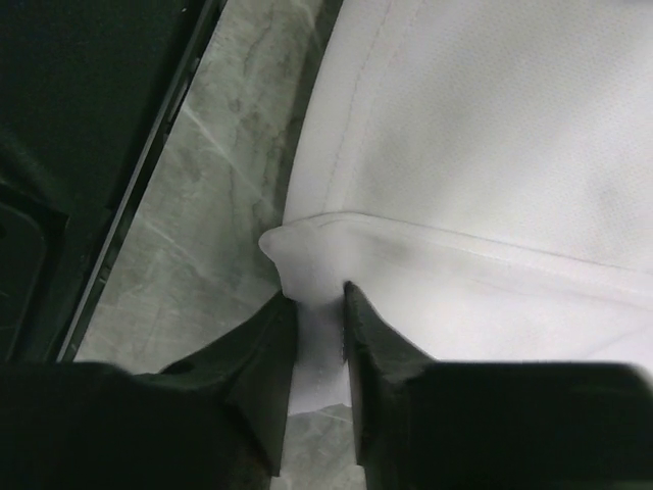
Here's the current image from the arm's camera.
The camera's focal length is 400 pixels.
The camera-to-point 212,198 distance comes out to 13.3 cm.
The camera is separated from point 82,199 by 12.9 cm.
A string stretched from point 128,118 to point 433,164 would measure 9.4 cm.
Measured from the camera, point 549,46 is 11.4 cm away.
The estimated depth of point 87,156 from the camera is 12.3 cm.
